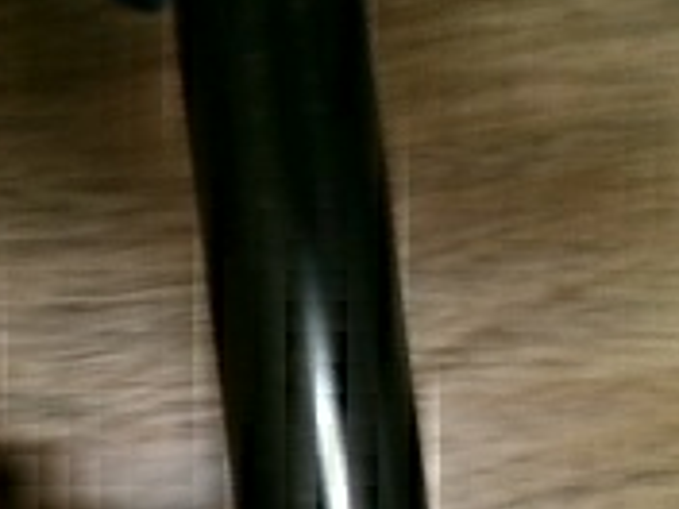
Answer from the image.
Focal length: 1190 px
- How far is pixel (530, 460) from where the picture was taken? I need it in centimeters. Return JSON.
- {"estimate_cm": 19.9}
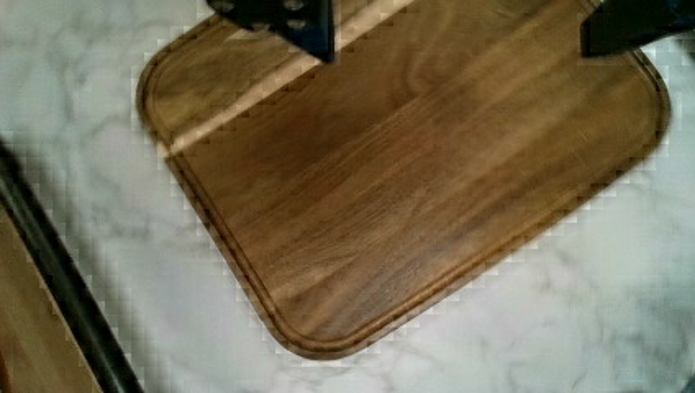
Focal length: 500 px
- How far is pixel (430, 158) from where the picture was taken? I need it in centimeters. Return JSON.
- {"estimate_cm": 42.5}
